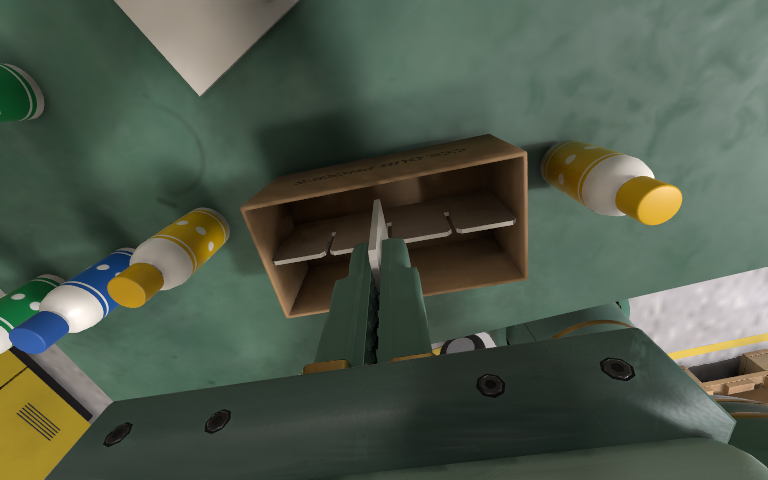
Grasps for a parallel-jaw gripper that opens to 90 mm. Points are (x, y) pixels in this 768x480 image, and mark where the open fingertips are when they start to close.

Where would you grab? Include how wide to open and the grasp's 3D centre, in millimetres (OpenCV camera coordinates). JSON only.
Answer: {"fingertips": [[586, 226], [649, 140]], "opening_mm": 58, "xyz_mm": [142, -33, 196]}

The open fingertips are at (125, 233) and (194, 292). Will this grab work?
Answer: Yes

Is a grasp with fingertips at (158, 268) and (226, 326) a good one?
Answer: No

